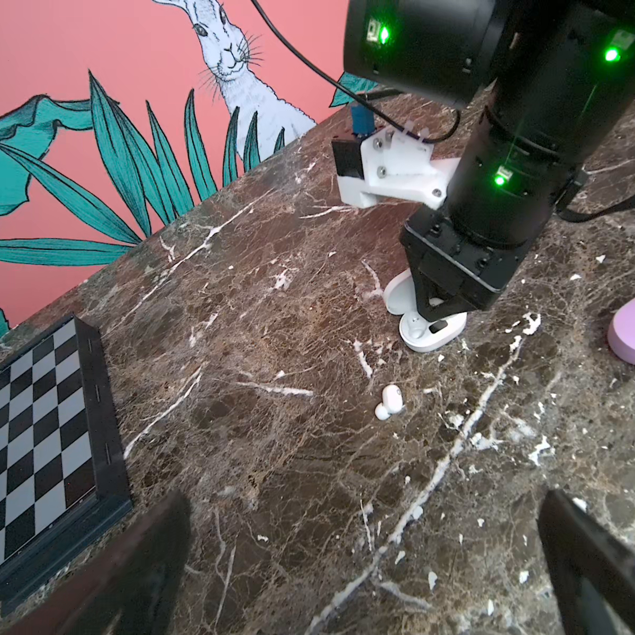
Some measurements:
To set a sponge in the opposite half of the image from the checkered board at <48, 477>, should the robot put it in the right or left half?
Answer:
Right.
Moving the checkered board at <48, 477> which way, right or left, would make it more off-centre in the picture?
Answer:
Left.
